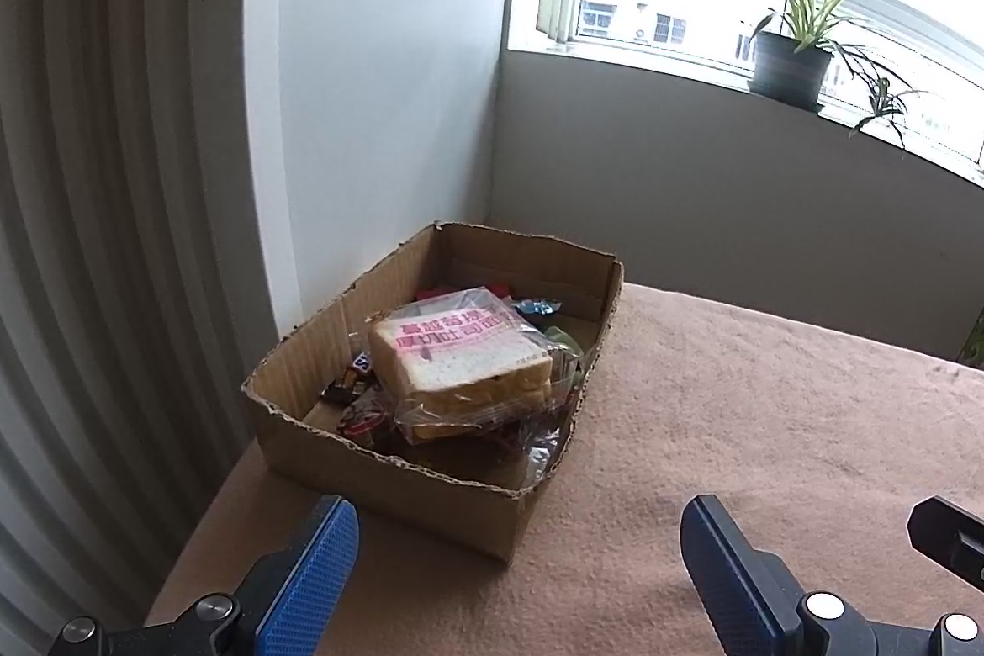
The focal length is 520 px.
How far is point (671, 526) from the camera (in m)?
0.28
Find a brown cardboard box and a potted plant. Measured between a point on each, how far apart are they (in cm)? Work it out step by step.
Brown cardboard box: pixel (394, 478), depth ~ 22.9 cm
Potted plant: pixel (795, 56), depth ~ 67.1 cm
Gap in the image plane ~ 77.3 cm
Depth gap = 67.1 - 22.9 = 44.2 cm
Distance = sqrt(gap in the image plane**2 + depth gap**2) = sqrt(77.3**2 + 44.2**2) = 89.0 cm
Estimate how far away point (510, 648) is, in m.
0.22
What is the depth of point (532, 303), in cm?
41.0
